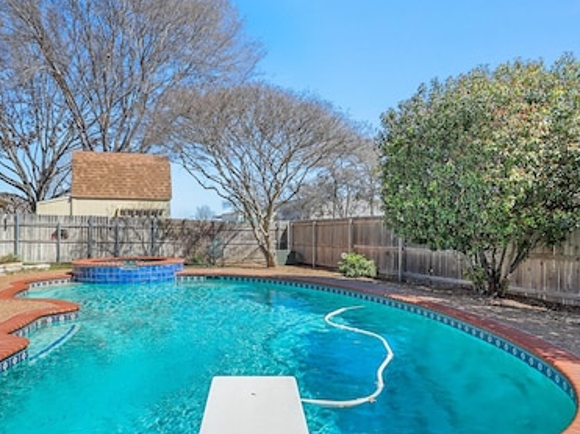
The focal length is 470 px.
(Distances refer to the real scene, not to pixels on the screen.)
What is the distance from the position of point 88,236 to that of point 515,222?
559 inches

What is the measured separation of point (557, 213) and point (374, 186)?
1925cm

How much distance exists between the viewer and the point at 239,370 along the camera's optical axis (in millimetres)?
5370

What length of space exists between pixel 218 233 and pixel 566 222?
42.1 feet

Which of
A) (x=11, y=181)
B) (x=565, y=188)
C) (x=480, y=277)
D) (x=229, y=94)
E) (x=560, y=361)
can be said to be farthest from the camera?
(x=11, y=181)

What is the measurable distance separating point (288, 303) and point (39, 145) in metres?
19.7

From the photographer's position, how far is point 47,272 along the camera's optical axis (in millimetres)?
13800

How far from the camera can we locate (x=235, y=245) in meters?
19.1

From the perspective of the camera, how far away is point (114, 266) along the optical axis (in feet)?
42.5

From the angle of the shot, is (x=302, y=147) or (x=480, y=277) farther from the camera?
(x=302, y=147)

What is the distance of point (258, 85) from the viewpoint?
645 inches

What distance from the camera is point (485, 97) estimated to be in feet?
31.0

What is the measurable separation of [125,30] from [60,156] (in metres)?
7.56

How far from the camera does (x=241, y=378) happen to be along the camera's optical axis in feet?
9.10

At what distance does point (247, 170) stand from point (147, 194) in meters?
5.28

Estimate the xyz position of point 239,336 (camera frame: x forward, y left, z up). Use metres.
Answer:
(7.02, 0.78, -1.81)

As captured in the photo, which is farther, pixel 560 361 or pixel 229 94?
pixel 229 94

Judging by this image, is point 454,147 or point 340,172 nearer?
point 454,147

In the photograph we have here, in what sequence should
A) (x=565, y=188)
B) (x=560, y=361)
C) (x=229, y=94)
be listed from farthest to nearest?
(x=229, y=94) → (x=565, y=188) → (x=560, y=361)

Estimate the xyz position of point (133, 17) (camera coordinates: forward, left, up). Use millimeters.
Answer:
(23116, 7973, 10085)

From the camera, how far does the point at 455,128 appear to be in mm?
10024

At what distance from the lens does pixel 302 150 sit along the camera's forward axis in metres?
16.7

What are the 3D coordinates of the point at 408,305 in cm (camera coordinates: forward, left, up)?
(900, -218, -165)
